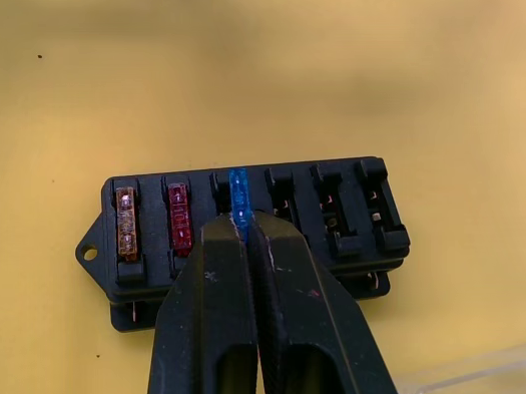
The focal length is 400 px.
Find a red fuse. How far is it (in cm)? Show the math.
Location: (178, 218)
Opposite edges: (177, 184), (183, 256)
Span in the image = sqrt((183 - 177)^2 + (256 - 184)^2) = 72 px
Physical span ≈ 2.1 cm
Depth = focal length * physical span / span in the image = 400 * 2.1 / 72 = 11.7 cm
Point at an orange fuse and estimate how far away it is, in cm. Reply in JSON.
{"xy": [127, 222], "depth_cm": 11.3}
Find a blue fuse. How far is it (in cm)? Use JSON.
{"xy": [237, 189], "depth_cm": 9.9}
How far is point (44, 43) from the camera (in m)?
0.161
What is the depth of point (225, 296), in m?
0.064
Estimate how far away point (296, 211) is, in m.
0.116
